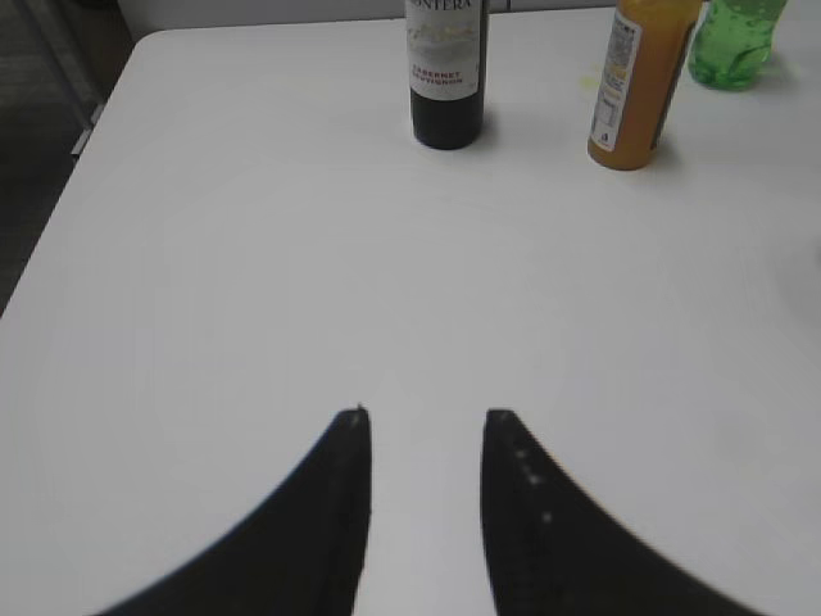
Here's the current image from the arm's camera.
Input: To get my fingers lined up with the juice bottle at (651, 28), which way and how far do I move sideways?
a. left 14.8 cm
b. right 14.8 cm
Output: b. right 14.8 cm
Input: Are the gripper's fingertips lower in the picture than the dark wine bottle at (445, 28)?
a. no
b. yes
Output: b. yes
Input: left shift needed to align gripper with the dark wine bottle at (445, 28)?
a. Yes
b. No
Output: b. No
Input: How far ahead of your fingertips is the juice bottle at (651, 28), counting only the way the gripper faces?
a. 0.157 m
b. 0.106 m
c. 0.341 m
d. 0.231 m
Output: c. 0.341 m
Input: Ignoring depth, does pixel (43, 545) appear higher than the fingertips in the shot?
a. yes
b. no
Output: b. no
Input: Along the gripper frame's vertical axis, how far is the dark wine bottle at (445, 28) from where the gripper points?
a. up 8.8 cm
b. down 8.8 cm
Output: a. up 8.8 cm
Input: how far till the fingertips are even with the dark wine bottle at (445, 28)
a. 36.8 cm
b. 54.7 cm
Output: a. 36.8 cm
